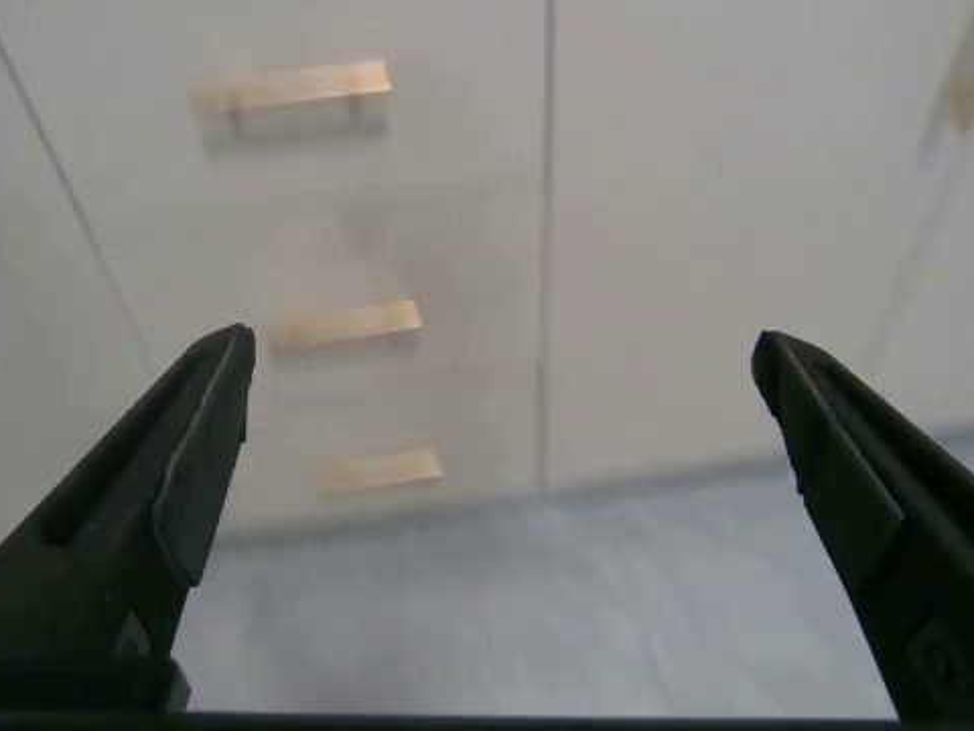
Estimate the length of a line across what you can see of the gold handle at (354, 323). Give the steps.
Actual size ≈ 14.9 cm
Opposite edges: (272, 334), (419, 315)
Size in the image = √((419 - 272)² + (334 - 315)²) = 148 px
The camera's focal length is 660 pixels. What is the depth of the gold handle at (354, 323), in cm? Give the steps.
Distance = focal length · actual size / size in the image = 660 · 14.9 / 148 = 66.4 cm
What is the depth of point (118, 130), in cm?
51.2
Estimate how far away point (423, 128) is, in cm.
54.2
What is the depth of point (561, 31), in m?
0.502
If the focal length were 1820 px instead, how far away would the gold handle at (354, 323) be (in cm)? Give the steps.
Distance = focal length · actual size / size in the image = 1820 · 14.9 / 148 = 183.2 cm
